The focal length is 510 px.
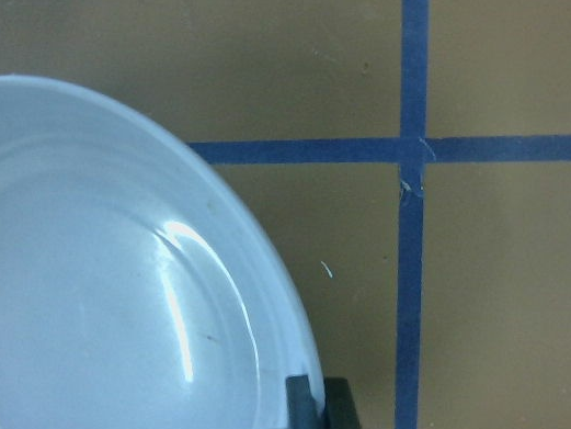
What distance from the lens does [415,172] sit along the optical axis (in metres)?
0.208

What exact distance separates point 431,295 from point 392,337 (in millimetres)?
25

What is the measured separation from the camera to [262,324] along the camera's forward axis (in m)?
0.178

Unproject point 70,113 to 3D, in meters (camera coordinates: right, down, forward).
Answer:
(-0.073, -0.034, 0.174)

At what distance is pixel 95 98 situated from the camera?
0.171 meters

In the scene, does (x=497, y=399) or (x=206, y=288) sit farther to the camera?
(x=497, y=399)

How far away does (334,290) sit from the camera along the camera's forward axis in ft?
0.738

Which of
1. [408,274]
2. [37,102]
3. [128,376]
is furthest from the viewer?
[408,274]

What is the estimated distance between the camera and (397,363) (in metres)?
0.224

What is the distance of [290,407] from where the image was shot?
0.136 metres

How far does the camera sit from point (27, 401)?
0.671 ft

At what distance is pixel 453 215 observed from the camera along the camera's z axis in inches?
8.17

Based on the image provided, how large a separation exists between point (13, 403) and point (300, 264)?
0.132 meters

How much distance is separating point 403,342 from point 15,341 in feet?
0.528

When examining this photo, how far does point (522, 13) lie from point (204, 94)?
0.422 feet

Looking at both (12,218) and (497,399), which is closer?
(12,218)

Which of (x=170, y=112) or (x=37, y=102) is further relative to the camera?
(x=170, y=112)

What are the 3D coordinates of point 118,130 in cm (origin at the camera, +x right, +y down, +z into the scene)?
(-5.7, -2.9, 17.3)

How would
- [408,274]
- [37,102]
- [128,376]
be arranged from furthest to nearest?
1. [408,274]
2. [128,376]
3. [37,102]

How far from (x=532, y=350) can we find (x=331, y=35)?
6.00 inches

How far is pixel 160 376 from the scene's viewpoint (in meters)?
0.192

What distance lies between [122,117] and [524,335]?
17.8 centimetres

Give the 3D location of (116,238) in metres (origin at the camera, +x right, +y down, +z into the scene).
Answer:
(-0.062, 0.009, 0.187)
